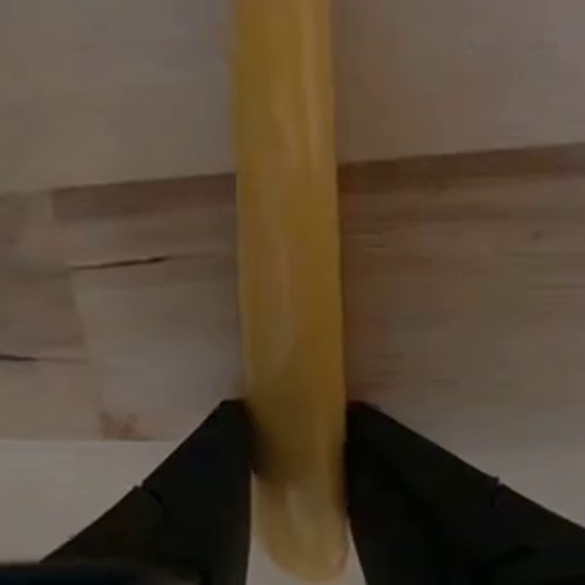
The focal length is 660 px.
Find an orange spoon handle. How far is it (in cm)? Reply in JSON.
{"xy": [291, 261], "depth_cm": 8.8}
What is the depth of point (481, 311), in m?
0.096
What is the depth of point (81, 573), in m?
0.036
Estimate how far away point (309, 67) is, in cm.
8.2
